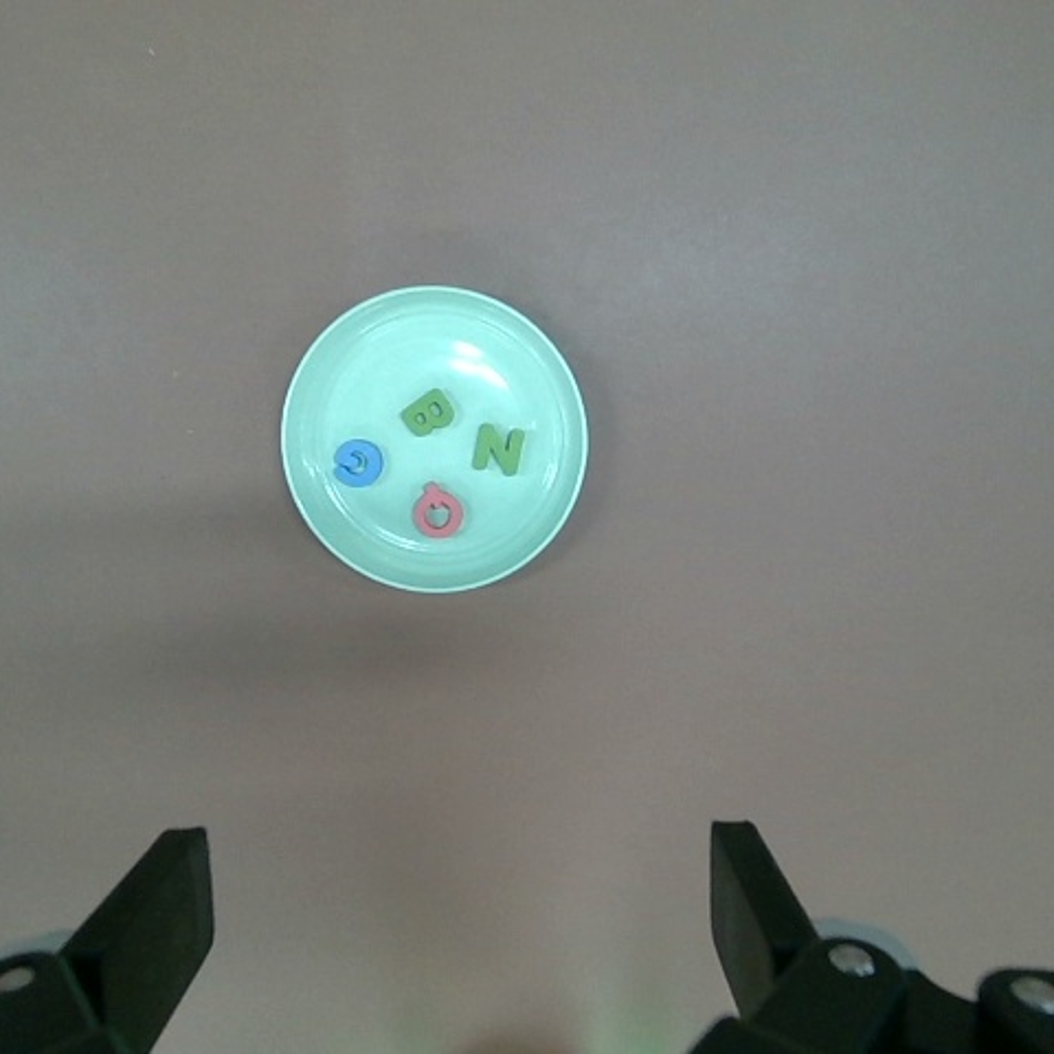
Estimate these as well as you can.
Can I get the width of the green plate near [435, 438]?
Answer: I'd say 7.8 in.
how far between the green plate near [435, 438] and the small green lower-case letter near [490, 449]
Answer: Roughly 1.5 in.
